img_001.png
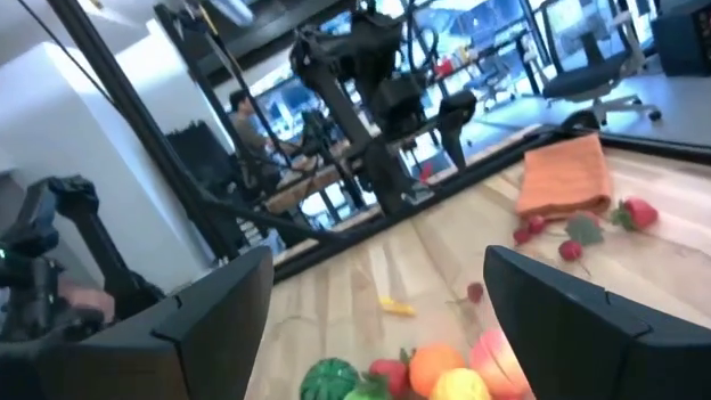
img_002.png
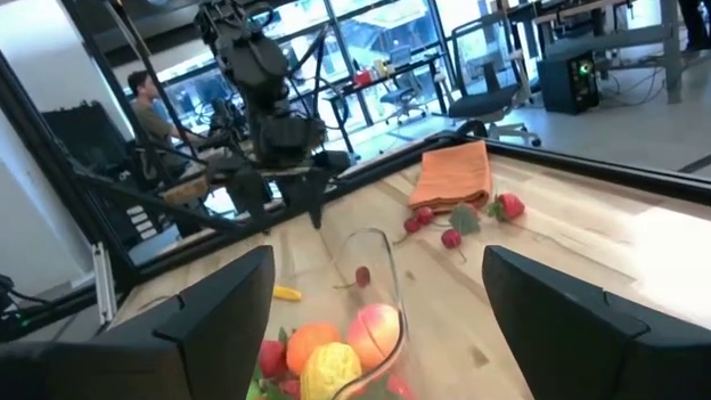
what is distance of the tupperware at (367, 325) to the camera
about 0.31 m

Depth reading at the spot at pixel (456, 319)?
about 0.34 m

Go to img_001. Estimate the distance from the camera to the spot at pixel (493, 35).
about 3.70 m

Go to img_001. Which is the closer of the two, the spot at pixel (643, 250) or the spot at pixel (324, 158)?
the spot at pixel (643, 250)

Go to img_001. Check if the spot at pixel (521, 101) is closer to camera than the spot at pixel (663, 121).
no

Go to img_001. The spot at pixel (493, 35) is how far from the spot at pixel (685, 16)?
about 1.46 m

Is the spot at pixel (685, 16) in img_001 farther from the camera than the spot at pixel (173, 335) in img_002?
yes

